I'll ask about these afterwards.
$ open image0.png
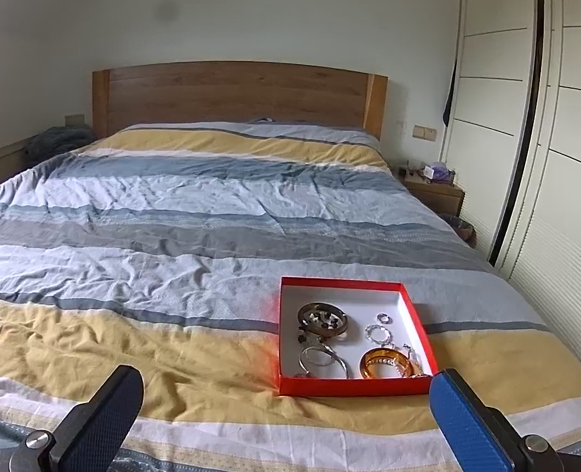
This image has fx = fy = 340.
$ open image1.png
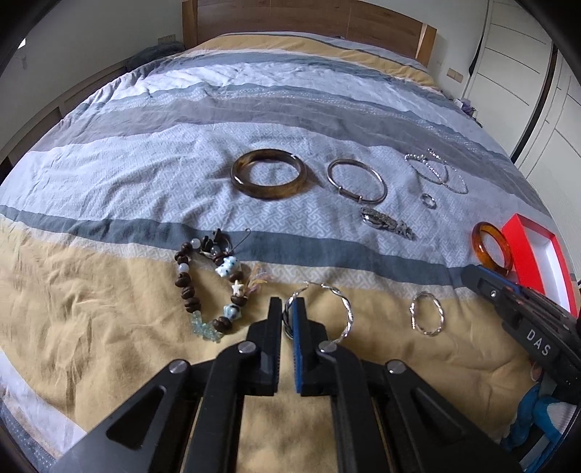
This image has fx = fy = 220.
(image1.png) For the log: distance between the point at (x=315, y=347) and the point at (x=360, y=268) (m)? Somewhere around 0.10 m.
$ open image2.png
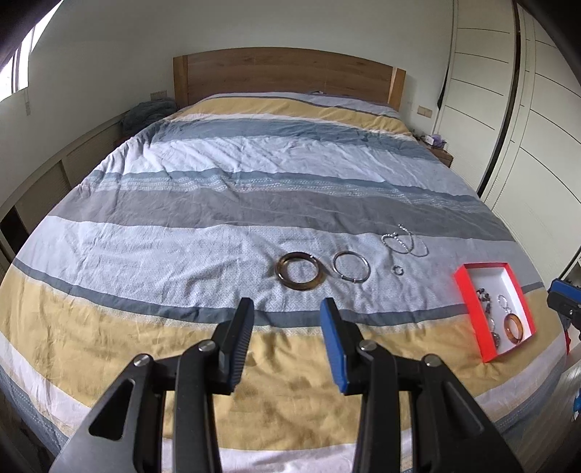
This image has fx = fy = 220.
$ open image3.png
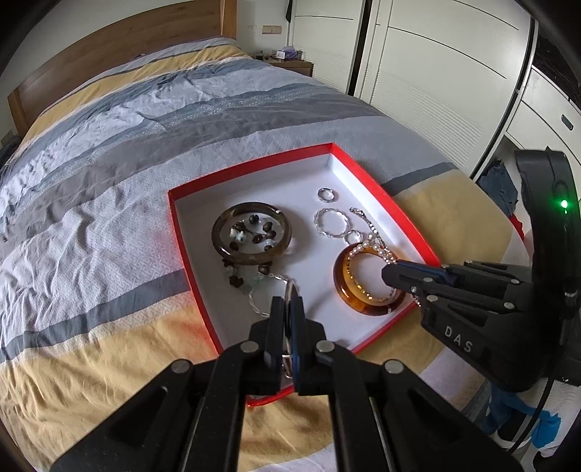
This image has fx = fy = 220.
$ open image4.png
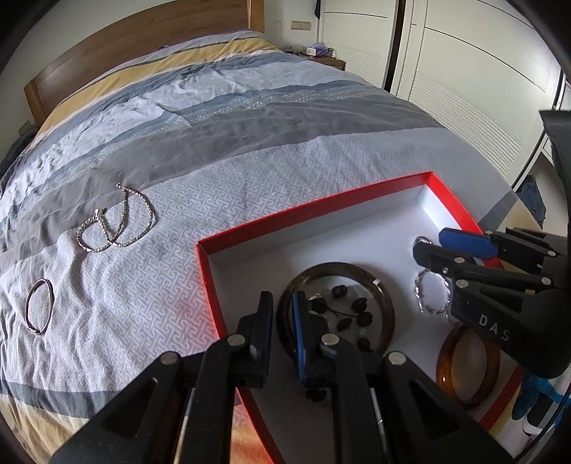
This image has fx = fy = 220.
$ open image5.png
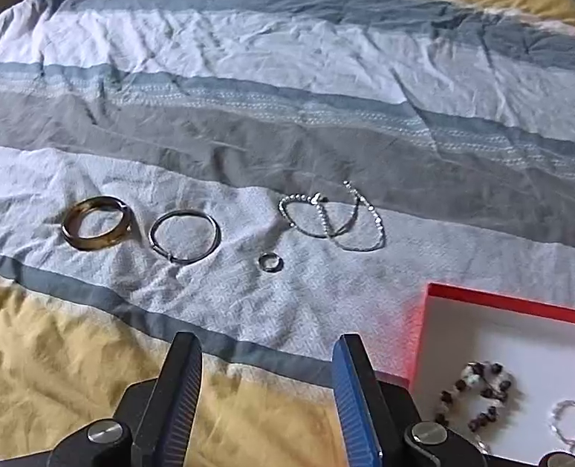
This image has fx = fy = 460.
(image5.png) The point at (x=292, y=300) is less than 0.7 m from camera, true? Yes.
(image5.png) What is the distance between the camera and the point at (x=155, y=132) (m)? Estimated at 0.58 m.
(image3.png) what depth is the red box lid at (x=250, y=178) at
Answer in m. It's roughly 0.24 m from the lens.
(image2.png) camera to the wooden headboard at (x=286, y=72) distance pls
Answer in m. Roughly 1.31 m.
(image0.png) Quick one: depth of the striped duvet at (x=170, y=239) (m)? That's 0.72 m.
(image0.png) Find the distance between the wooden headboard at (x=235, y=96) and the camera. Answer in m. About 1.91 m.
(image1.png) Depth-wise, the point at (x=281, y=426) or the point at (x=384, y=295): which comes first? Closer: the point at (x=281, y=426)
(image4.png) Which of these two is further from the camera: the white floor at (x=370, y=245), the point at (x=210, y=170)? It would be the point at (x=210, y=170).
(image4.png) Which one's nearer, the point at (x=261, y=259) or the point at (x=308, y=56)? The point at (x=261, y=259) is in front.
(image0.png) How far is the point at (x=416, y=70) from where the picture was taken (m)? 1.92 m.
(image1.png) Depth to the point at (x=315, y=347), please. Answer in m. Approximately 0.08 m.
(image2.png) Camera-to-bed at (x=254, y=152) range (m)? Roughly 0.72 m from the viewpoint.
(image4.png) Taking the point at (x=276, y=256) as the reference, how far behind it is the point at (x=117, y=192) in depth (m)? Approximately 0.05 m.
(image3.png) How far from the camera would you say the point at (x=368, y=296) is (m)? I'd say 0.18 m.
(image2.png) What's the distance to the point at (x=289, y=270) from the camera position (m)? About 0.37 m from the camera.
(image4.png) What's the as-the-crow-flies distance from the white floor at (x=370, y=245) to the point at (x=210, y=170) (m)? Roughly 0.17 m in a straight line.
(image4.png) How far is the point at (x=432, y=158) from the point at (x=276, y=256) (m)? 0.26 m
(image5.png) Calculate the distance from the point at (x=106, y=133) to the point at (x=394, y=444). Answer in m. About 0.60 m apart.
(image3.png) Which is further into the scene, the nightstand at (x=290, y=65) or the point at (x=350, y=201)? The nightstand at (x=290, y=65) is farther.
